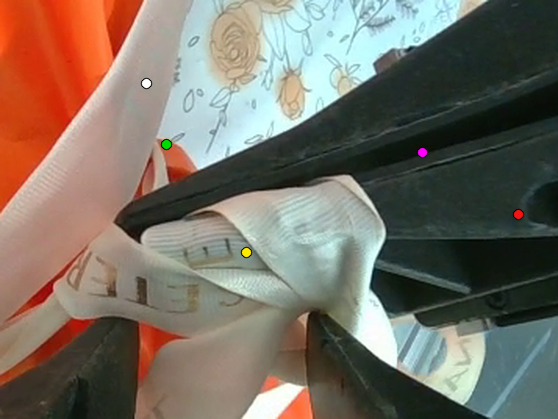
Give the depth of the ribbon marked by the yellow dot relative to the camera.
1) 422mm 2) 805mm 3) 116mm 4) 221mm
3

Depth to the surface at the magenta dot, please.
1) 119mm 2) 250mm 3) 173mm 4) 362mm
1

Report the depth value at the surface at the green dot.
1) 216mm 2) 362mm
1

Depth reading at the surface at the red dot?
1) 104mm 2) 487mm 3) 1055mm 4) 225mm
1

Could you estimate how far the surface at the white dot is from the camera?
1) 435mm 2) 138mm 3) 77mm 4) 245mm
2

